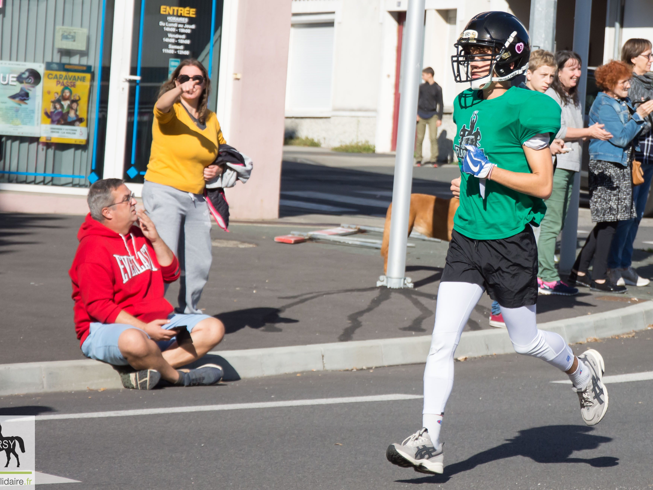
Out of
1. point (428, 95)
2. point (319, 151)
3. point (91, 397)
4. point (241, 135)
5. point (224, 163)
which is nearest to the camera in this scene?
point (91, 397)

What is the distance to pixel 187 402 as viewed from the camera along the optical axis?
10.6 metres

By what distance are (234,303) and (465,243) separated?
736 centimetres

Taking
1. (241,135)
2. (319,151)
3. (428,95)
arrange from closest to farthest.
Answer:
(241,135), (428,95), (319,151)

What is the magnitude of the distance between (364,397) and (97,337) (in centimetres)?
159

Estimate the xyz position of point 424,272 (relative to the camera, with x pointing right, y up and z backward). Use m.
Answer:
(0.99, -0.27, -19.06)

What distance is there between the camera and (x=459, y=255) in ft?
27.2

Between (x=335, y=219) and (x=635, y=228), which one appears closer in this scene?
(x=635, y=228)

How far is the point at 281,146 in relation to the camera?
25.4 metres

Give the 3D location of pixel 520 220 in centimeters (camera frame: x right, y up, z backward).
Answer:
(84, 10, -823)

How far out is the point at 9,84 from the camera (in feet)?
78.4

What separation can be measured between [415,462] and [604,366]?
4.17 m

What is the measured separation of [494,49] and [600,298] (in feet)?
30.6

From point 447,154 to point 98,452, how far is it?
44771mm

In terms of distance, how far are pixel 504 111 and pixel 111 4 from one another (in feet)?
54.6

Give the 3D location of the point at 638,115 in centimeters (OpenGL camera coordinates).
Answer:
(267, 111, -1633)

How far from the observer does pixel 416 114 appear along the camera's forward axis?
54.8ft

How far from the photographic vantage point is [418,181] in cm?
3834

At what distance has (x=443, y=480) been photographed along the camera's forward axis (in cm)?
818

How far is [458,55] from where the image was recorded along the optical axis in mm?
8195

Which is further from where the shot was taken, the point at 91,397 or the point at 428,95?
the point at 428,95

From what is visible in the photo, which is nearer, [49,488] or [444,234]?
[49,488]

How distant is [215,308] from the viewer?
15.0m
